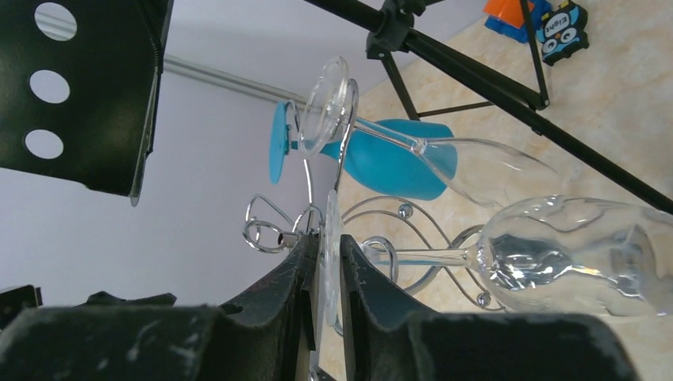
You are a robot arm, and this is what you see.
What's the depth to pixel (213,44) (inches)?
roughly 29.2 in
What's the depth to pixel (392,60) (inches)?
roughly 14.4 in
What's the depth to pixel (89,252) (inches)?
roughly 27.9 in
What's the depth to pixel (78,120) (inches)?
roughly 9.6 in
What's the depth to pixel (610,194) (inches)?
roughly 14.4 in
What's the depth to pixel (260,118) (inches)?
roughly 36.1 in
